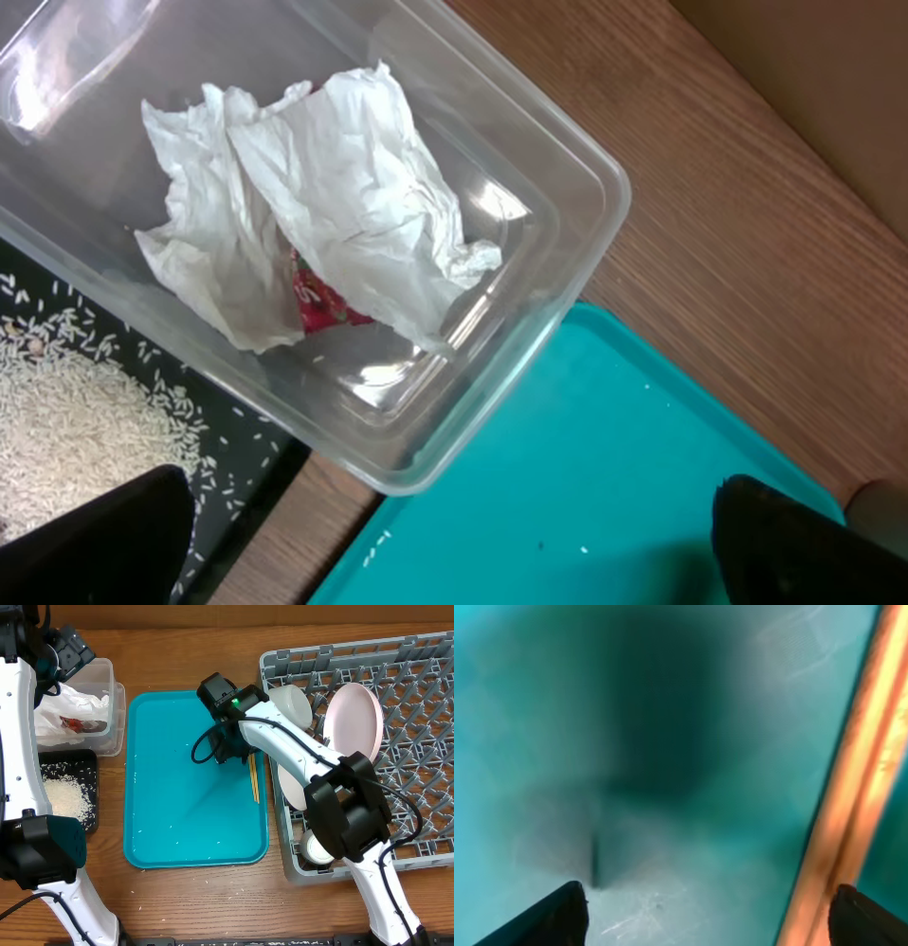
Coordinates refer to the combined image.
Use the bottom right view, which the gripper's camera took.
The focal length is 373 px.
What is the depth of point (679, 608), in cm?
8.7
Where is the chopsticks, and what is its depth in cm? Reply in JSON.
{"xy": [865, 780], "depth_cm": 9.5}
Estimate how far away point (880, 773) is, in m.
0.093
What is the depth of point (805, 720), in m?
0.094
